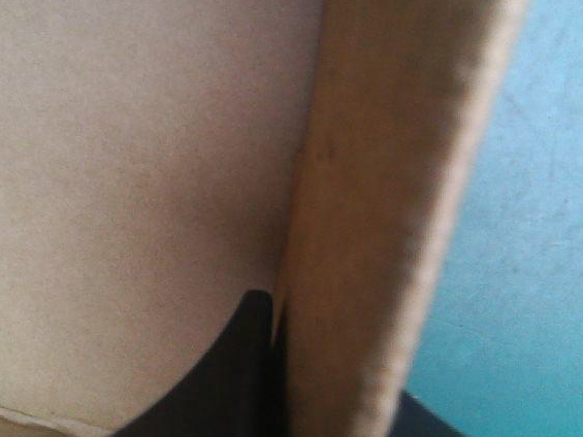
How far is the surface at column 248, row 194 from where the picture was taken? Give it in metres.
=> 0.136 metres
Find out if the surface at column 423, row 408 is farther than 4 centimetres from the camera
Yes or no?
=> yes
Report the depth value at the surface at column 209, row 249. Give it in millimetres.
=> 141 millimetres
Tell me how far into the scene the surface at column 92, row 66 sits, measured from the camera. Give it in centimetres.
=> 12.6 centimetres
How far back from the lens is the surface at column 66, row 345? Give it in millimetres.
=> 152 millimetres
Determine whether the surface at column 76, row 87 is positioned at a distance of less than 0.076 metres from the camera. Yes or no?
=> no
